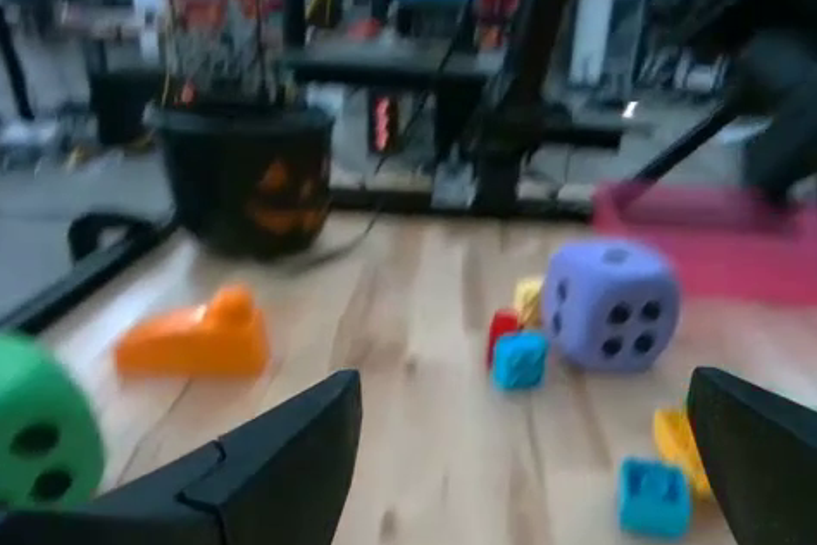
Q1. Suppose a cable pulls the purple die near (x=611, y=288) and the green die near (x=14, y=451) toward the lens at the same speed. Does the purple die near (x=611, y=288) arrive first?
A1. no

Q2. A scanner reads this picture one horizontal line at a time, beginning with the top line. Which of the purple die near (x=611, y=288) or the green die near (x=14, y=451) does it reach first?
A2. the purple die

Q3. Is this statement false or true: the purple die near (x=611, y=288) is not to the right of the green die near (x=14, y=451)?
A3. false

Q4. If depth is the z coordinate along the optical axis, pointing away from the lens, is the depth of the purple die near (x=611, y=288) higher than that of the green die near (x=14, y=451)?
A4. yes

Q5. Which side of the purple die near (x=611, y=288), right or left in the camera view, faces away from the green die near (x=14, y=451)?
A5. right

